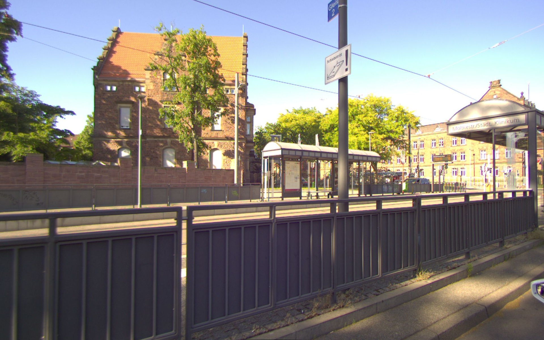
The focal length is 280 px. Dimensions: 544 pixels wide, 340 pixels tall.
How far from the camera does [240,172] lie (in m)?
31.0

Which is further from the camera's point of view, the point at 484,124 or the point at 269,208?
the point at 269,208

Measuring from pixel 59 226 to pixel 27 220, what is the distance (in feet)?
2.97

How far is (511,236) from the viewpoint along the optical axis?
5597 mm

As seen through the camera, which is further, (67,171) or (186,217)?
(67,171)

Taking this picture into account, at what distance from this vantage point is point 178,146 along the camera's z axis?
3246 cm

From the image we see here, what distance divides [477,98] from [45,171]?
21464 millimetres

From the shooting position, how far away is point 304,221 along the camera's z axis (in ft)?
30.6

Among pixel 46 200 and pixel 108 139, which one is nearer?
pixel 46 200

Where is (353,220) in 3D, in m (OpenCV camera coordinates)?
(2.75, 1.60, 9.68)

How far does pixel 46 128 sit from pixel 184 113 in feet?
35.9

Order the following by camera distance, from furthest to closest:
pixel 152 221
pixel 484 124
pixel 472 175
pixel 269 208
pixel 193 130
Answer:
pixel 472 175 → pixel 193 130 → pixel 269 208 → pixel 152 221 → pixel 484 124

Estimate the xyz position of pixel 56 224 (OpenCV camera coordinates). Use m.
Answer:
(-6.61, 1.54, 8.48)

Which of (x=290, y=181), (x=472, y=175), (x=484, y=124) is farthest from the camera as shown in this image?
(x=472, y=175)

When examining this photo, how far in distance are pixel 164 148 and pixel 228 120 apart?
8.15 meters

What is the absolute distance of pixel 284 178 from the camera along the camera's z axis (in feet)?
54.2

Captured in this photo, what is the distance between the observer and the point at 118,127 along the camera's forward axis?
3263 cm

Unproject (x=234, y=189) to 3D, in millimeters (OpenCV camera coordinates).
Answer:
(-2066, 893, 14621)

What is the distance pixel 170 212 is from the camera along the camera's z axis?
10497 mm

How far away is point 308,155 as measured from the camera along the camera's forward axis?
644 inches

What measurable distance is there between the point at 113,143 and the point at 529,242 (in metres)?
36.4

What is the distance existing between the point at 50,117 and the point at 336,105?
27954mm

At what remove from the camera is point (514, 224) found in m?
5.70
